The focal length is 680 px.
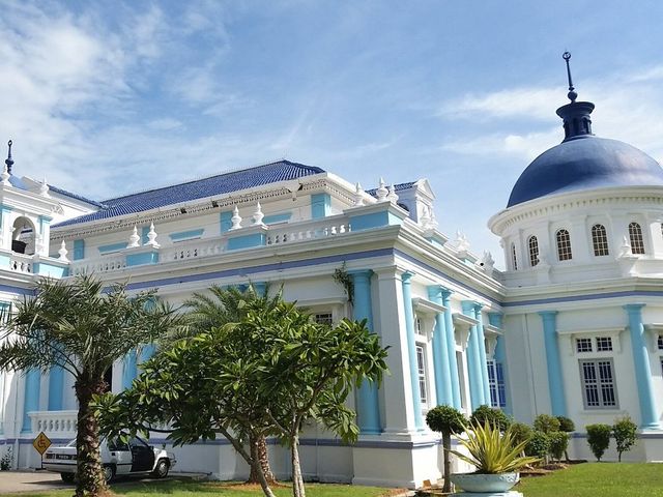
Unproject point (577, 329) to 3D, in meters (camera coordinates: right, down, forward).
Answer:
(8.88, 2.94, 24.50)

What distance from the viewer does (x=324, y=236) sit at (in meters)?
17.3

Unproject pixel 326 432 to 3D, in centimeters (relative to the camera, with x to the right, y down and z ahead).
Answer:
(-12, 456, 1683)

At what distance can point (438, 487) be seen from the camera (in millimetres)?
15688

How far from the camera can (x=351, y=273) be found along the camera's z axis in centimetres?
1700

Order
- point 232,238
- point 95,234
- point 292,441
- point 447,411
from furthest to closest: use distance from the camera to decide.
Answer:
point 95,234, point 232,238, point 447,411, point 292,441

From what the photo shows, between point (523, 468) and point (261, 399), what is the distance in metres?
11.7

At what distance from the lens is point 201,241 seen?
19422 mm

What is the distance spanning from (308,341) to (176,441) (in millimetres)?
2382

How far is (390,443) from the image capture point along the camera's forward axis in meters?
15.5

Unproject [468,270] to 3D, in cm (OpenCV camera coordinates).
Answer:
(441, 72, 2180)

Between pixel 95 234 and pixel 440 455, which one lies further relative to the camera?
pixel 95 234

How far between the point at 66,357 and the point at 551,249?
1984cm

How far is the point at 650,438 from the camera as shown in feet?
73.6

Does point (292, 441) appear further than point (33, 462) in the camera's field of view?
No

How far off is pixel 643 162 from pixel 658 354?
28.7 feet

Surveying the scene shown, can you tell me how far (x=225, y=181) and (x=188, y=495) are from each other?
15018mm

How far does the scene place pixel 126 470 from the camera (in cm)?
1590

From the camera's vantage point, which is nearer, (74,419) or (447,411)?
(447,411)

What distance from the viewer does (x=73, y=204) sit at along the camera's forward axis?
29125 mm

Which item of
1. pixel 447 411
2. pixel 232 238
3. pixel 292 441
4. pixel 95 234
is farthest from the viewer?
pixel 95 234

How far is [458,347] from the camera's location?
21.4 meters

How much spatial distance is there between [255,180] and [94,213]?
8.62 meters
